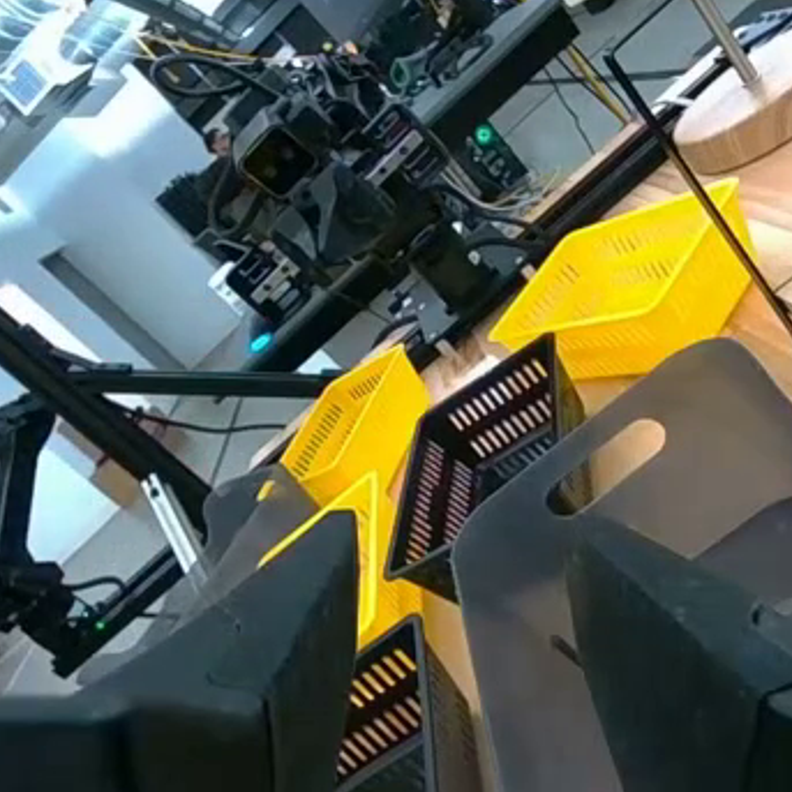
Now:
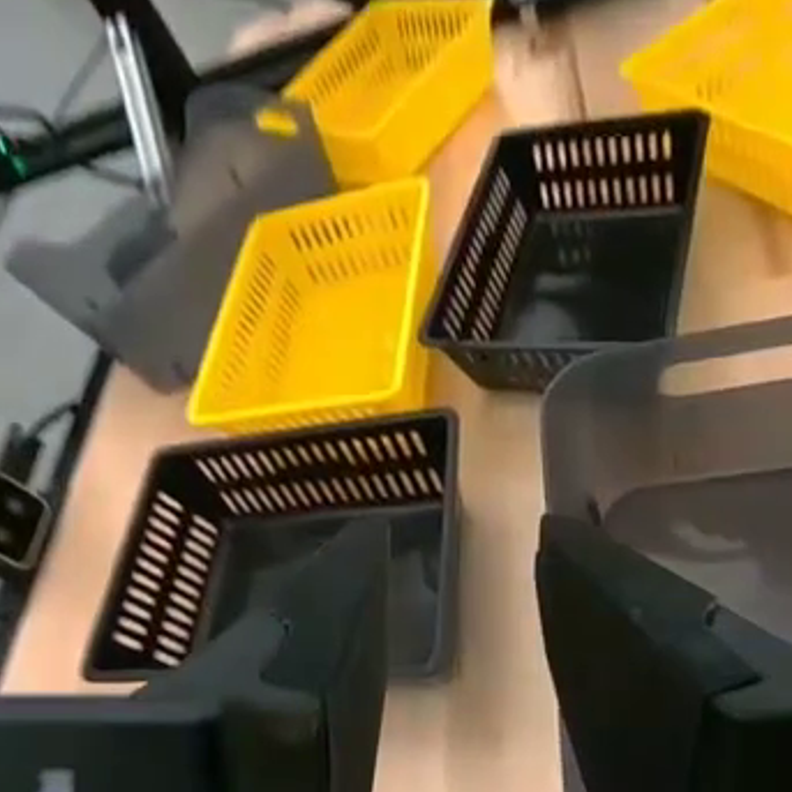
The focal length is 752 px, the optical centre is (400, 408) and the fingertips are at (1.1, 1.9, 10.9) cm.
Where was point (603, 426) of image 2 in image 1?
[528, 564]
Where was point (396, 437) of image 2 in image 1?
[384, 662]
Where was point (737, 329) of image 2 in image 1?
[580, 432]
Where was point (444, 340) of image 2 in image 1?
[403, 568]
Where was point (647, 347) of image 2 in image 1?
[525, 475]
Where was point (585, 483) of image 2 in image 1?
[538, 625]
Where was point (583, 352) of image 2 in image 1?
[485, 502]
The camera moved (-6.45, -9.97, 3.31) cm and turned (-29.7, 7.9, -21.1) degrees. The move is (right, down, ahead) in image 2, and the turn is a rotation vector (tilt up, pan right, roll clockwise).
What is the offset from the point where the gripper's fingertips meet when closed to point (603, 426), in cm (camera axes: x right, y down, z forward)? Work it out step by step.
Match in image 1: (528, 564)
Lens distortion: small
With the camera's turn undone = (528, 564) rotated by (29.7, -7.9, 21.1) degrees = (433, 190)
Disparity in y = 190 - 426 = -236 px
Pixels from centre = 190 - 408 = -218 px
Depth = (focal length * move down - pixels from centre * move ahead) / disparity = (752 * (-9.97) - (-218) * 3.31) / (-236) = (-7497.44 - (-721.58)) / (-236) = -6775.86 / (-236) = 28.7 cm
Right of the camera = (x - centre x) * depth / focal length = (603 - 400) * 28.7 / 752 = 7.7 cm
Down from the camera = (y - centre y) * depth / focal length = (426 - 408) * 28.7 / 752 = 0.7 cm
From the fingertips = (right, down, depth) - fingertips = (7.7, 0.7, 28.7) - (1.1, 1.9, 10.9) = (6.6, -1.2, 17.8) cm
Would the fingertips close on that exact spot? no
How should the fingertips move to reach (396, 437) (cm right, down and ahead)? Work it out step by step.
Match in image 1: (384, 662)
Lens distortion: small
With the camera's turn undone = (384, 662) rotated by (29.7, -7.9, 21.1) degrees = (264, 228)
Disparity in y = 228 - 437 = -209 px
Pixels from centre = 228 - 408 = -180 px
Depth = (focal length * move down - pixels from centre * move ahead) / disparity = (752 * (-9.97) - (-180) * 3.31) / (-209) = (-7497.44 - (-595.8)) / (-209) = -6901.64 / (-209) = 33.0 cm
Right of the camera = (x - centre x) * depth / focal length = (396 - 400) * 33.0 / 752 = -0.2 cm
Down from the camera = (y - centre y) * depth / focal length = (437 - 408) * 33.0 / 752 = 1.3 cm
From the fingertips = (right, down, depth) - fingertips = (-0.2, 1.3, 33.0) - (1.1, 1.9, 10.9) = (-1.3, -0.6, 22.1) cm
Would the fingertips close on that exact spot? no
